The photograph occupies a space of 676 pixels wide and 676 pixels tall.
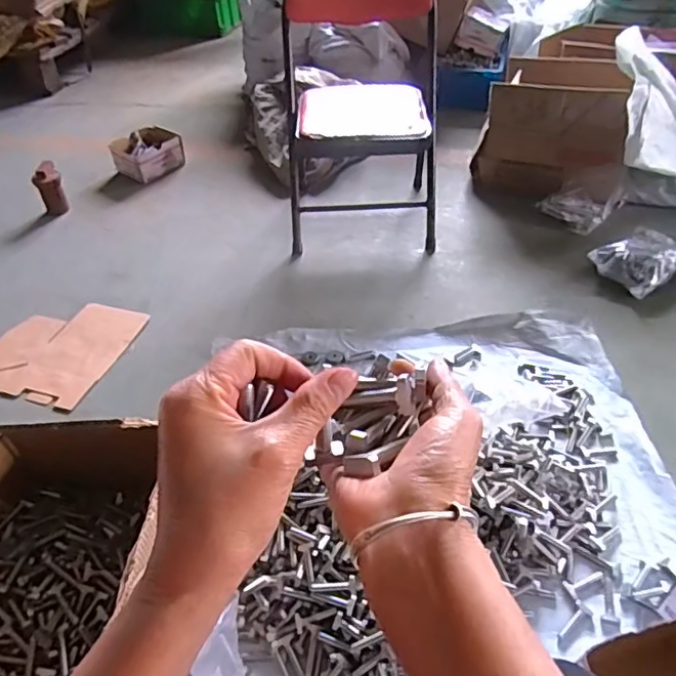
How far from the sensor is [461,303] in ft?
3.884

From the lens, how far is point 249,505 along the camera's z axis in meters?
0.240

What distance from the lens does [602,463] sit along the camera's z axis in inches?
34.01

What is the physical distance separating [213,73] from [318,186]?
100.2cm

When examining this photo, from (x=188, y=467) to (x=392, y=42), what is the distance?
1894mm

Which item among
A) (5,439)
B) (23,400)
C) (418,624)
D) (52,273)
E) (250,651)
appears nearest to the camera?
(418,624)

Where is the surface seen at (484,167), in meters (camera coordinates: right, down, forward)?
(0.383, -0.444, 1.493)

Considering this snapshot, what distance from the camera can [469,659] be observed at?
0.229 metres

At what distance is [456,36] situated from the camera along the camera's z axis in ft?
6.115

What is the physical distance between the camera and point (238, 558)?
0.240 metres

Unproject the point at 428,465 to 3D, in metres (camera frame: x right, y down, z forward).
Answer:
(0.043, 0.060, 0.274)

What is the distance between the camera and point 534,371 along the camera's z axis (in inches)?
39.64

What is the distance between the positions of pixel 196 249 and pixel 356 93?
0.521 meters

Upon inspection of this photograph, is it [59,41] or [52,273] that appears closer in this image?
[52,273]

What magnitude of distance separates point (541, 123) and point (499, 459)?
909 mm

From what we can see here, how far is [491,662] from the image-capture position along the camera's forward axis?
226mm

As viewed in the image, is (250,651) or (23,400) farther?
(23,400)

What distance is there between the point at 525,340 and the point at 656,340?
0.246 metres

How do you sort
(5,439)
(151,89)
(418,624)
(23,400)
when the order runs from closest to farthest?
1. (418,624)
2. (5,439)
3. (23,400)
4. (151,89)

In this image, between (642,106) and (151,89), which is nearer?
(642,106)

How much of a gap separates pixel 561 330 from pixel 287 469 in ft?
3.028

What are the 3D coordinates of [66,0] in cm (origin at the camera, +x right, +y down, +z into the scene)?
(-111.1, -137.9, 232.8)

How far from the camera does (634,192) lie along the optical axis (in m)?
1.405
